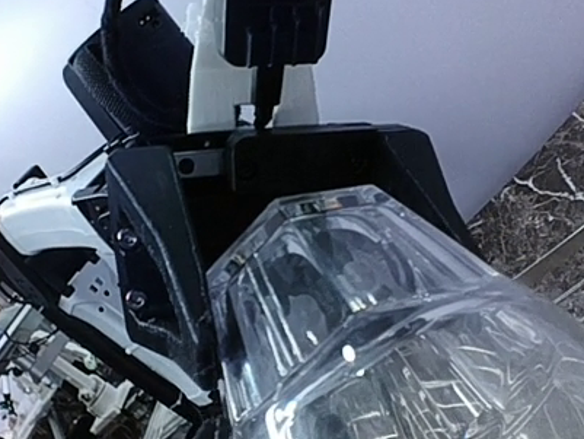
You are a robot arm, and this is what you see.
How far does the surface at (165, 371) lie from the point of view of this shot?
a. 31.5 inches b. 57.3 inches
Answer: a. 31.5 inches
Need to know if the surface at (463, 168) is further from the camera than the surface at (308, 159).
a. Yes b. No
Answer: a. Yes
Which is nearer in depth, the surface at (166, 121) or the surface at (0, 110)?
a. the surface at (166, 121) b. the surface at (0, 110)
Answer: a. the surface at (166, 121)
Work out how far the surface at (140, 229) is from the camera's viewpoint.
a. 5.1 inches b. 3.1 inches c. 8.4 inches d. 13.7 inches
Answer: a. 5.1 inches
